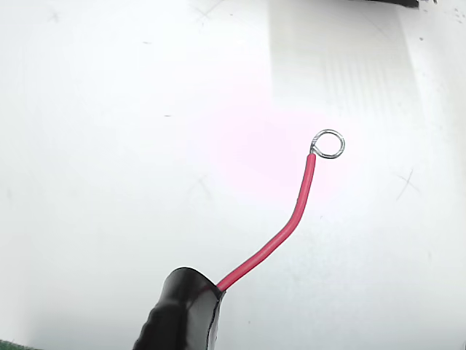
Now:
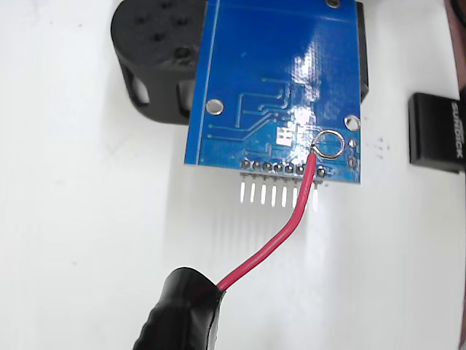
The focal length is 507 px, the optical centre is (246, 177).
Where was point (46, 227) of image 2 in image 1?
[131, 81]
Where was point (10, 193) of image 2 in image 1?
[86, 56]
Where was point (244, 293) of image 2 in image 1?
[366, 129]
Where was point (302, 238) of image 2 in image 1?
[411, 80]
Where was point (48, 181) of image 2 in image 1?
[133, 41]
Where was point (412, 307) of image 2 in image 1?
out of view
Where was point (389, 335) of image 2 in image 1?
out of view
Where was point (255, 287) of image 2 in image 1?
[376, 123]
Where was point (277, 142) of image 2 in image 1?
out of view
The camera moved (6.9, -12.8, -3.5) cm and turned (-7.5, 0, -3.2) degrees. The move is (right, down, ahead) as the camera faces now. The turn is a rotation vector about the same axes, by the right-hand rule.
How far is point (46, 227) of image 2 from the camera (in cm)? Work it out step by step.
Same point in image 1: (131, 81)
Lens distortion: too large to triangulate
Estimated depth ≈ 30.4 cm
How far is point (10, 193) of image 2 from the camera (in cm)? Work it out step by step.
Same point in image 1: (86, 56)
Lens distortion: too large to triangulate
Estimated depth ≈ 31.0 cm
